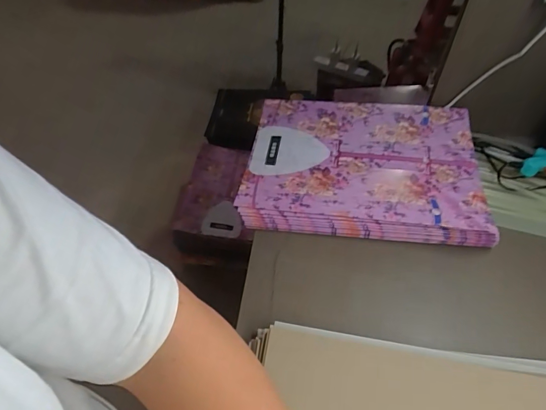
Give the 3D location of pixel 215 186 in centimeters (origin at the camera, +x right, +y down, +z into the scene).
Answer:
(-21.2, -6.9, 139.8)

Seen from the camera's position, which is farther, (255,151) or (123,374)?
(255,151)

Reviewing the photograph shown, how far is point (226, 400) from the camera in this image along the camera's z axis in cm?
26.1

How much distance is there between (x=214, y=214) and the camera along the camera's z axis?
1.259m

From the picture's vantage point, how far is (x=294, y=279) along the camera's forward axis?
21.88 inches

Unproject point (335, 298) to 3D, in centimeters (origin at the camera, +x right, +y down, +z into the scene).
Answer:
(8.9, 13.2, 54.3)

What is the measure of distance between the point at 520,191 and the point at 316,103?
0.405m

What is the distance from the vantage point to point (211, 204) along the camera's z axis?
1.294 meters

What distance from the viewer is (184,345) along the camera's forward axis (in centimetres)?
25.7

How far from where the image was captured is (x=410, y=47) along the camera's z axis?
66.11 inches

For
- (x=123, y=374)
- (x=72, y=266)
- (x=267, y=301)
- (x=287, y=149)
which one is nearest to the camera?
(x=72, y=266)

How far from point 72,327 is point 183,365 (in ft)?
0.257

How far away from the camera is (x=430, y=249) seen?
0.603 metres

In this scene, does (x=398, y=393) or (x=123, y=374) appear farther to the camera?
(x=398, y=393)

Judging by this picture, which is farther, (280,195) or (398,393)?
(280,195)

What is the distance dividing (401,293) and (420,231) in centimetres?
10.1

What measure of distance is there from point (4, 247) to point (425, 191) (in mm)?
580

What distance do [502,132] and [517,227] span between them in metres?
0.233

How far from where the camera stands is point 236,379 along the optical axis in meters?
0.270

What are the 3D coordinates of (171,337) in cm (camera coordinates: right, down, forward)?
(-6.8, 8.8, 25.5)

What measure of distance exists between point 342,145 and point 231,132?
38.23 inches

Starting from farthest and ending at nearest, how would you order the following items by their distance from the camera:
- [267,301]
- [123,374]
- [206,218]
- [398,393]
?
[206,218]
[267,301]
[398,393]
[123,374]

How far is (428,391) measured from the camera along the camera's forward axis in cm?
44.5
